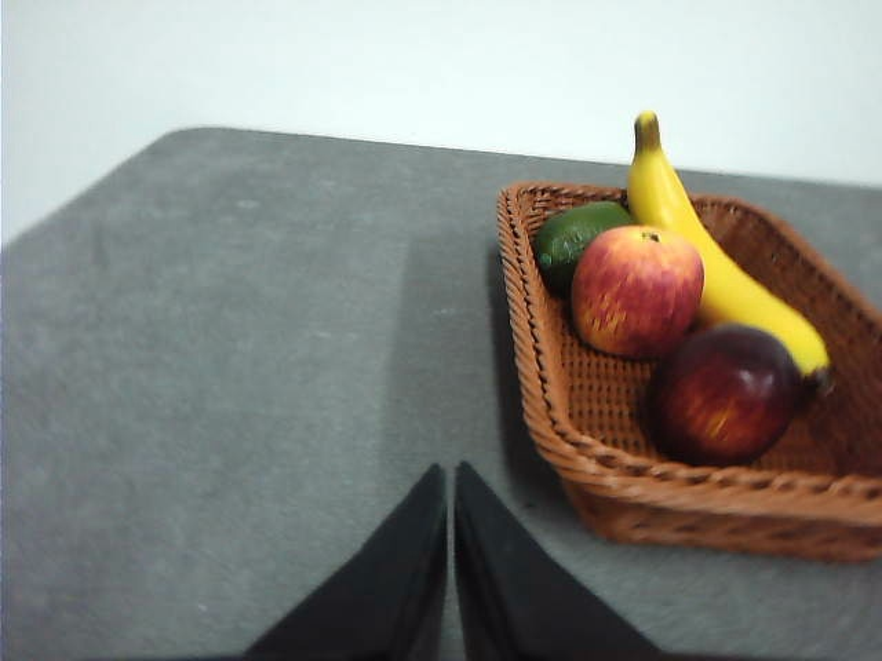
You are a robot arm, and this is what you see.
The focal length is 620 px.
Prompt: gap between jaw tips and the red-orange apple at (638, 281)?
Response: 22.5 cm away.

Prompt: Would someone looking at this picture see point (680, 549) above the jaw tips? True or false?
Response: False.

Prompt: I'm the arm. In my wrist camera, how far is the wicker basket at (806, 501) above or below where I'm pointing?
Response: Offset is 5.5 cm down.

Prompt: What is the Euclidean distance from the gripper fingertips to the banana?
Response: 28.2 cm from the fingertips.

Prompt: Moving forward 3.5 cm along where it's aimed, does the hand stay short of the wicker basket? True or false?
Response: True

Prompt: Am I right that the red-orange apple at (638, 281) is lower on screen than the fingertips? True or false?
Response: False.

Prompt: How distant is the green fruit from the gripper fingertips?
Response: Close to 28.3 cm.

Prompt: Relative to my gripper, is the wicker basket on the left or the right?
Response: Right for the wicker basket.

